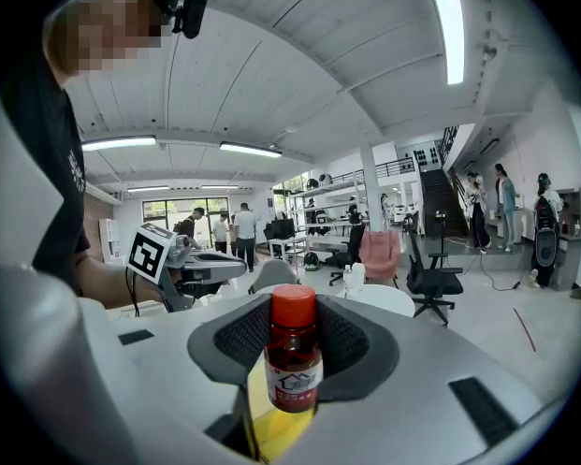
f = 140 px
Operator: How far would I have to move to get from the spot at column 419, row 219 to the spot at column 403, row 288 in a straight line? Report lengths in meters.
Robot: That's roughly 2.968 m.
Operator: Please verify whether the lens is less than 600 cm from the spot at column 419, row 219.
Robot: yes
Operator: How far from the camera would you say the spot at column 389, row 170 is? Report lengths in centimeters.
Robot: I'd estimate 663.9 cm.
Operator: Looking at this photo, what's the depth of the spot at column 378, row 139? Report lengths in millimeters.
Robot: Close to 2302 mm.
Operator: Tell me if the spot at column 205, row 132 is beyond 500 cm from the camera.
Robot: no
